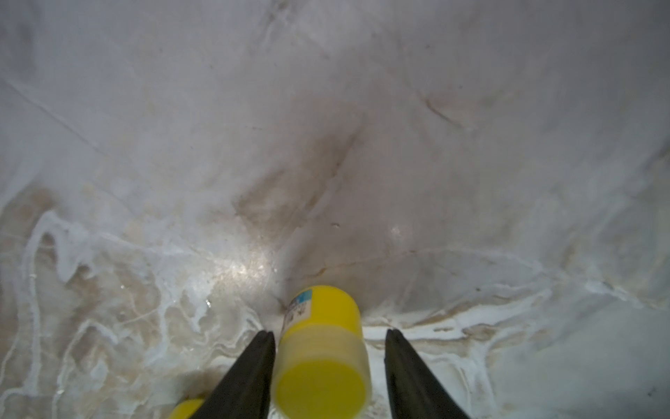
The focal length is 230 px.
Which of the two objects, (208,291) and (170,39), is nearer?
(170,39)

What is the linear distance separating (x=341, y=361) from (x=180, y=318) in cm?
7.9

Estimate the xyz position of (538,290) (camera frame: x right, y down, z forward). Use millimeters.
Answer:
(94, 35, 106)

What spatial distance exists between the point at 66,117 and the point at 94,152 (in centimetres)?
1.3

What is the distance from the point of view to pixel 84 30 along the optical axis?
0.075 m

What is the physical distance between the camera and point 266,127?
0.084 metres

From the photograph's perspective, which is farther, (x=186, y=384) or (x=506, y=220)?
(x=186, y=384)

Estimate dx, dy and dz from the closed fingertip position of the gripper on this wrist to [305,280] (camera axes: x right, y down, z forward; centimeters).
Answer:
(-1.1, -2.1, 0.8)

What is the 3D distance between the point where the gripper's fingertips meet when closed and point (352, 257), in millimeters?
33

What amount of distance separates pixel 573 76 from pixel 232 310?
156 millimetres

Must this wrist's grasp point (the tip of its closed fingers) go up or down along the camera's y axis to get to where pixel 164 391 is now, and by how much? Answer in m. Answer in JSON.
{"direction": "down", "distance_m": 0.038}

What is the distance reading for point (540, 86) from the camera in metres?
0.081

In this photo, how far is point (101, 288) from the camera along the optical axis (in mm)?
103

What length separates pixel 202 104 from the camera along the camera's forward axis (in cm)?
8.2

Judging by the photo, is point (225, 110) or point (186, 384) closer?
point (225, 110)

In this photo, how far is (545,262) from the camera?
0.102m

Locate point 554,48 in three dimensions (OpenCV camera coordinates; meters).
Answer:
(0.074, -0.049, 0.078)

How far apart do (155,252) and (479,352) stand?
0.156 meters

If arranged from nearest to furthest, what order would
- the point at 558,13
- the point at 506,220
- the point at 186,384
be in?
1. the point at 558,13
2. the point at 506,220
3. the point at 186,384

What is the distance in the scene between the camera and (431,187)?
0.299ft

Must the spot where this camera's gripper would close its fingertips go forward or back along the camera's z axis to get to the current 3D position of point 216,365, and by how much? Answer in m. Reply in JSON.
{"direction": "forward", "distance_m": 0.022}

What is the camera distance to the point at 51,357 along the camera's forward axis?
11.4 centimetres

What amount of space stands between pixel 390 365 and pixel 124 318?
4.71 inches

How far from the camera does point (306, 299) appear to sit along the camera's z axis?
97 millimetres

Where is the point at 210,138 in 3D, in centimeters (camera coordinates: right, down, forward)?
(-4.3, -2.3, 8.5)

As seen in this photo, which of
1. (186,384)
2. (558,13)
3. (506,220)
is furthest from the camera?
(186,384)

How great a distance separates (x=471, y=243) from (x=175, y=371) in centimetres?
15.2
